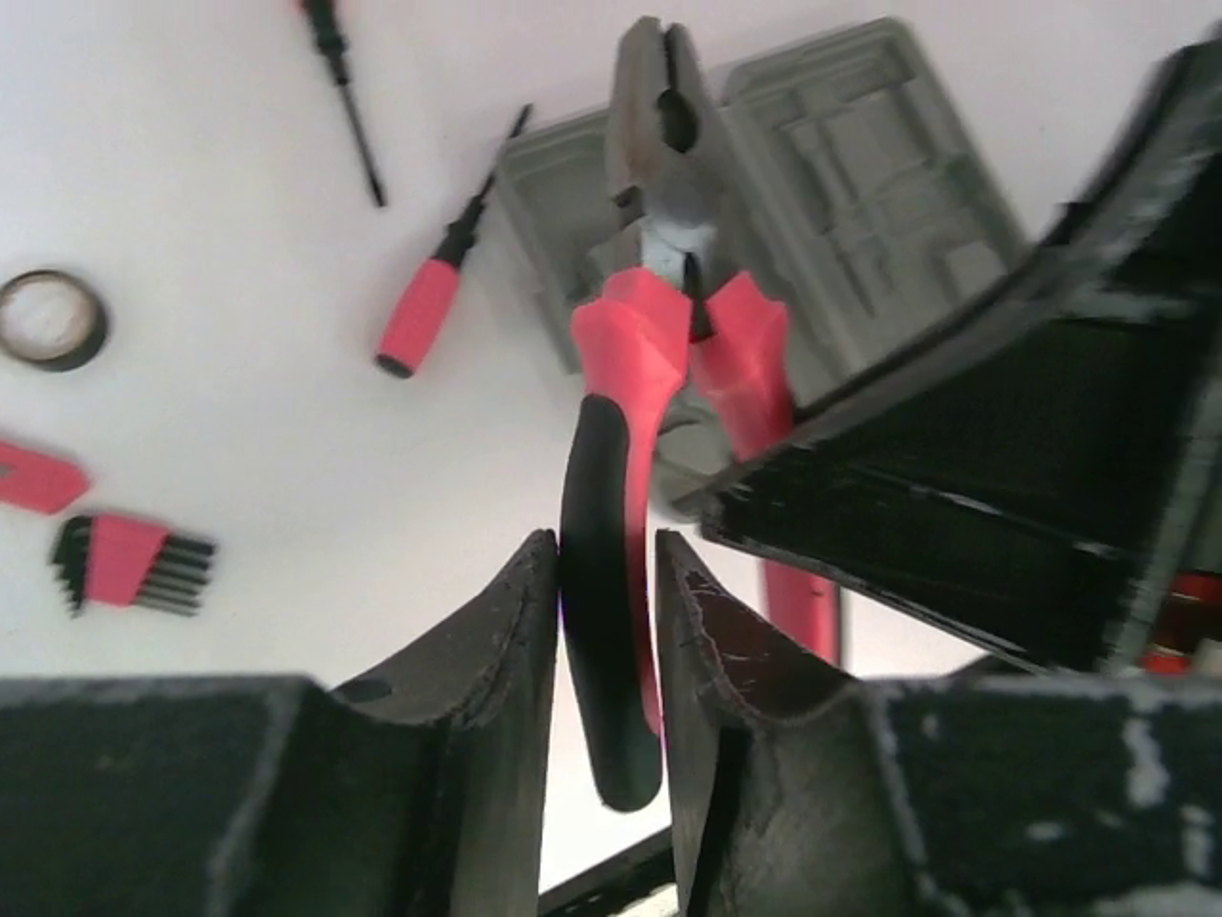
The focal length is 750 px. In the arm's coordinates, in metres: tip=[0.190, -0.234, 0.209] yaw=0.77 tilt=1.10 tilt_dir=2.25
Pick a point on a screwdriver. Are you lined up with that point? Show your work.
Screwdriver: pixel (413, 325)
Going straight down, the gripper lands at: (605, 552)
Offset right in the picture ≈ -0.057 m
Offset up in the picture ≈ 0.117 m
Picture right, in the arm's axes = (cos(yaw), sin(yaw)) = (cos(0.77), sin(0.77)) = (0.718, 0.696)
Picture up, in the arm's axes = (-sin(yaw), cos(yaw)) = (-0.696, 0.718)
Move = offset right × picture right + offset up × picture up = -0.057 × (0.718, 0.696) + 0.117 × (-0.696, 0.718) = (-0.122, 0.044) m
New position = tip + move = (0.190, -0.234) + (-0.122, 0.044) = (0.068, -0.190) m
Distance to move = √((-0.122)² + 0.044²) = 0.130 m
Lined up (within 0.02 m)? 0.130 ≥ 0.02, so no
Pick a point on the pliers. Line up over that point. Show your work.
Pliers: pixel (676, 310)
Going straight down, the gripper lands at: (605, 552)
Offset right in the picture ≈ 0.011 m
Offset up in the picture ≈ 0.045 m
Picture right, in the arm's axes = (cos(yaw), sin(yaw)) = (cos(0.77), sin(0.77)) = (0.718, 0.696)
Picture up, in the arm's axes = (-sin(yaw), cos(yaw)) = (-0.696, 0.718)
Move = offset right × picture right + offset up × picture up = 0.011 × (0.718, 0.696) + 0.045 × (-0.696, 0.718) = (-0.023, 0.040) m
New position = tip + move = (0.190, -0.234) + (-0.023, 0.040) = (0.167, -0.194) m
Distance to move = √((-0.023)² + 0.040²) = 0.046 m
Lined up to begin with (within 0.02 m)? 0.046 ≥ 0.02, so no
